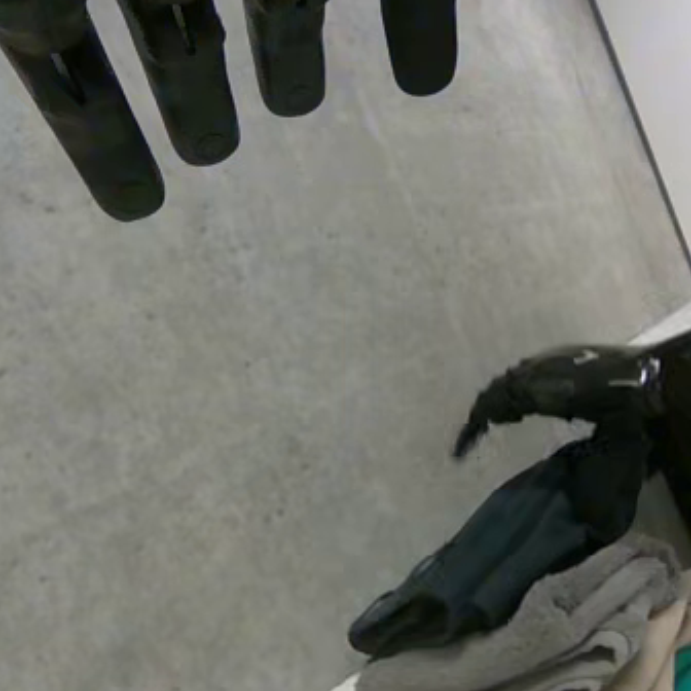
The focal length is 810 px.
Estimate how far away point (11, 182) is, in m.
0.78
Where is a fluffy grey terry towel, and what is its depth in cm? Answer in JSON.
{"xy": [570, 605], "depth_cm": 51.5}
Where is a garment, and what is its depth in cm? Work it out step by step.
Pixel: (564, 508)
Edge pixels: (368, 652), (647, 448)
Span in the image = √((647 - 368)² + (652 - 448)²) = 346 px
Physical span ≈ 25.6 cm
Depth = focal length · physical span / span in the image = 810 · 25.6 / 346 = 59.9 cm
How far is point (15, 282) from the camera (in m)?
0.75
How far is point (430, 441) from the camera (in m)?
1.22
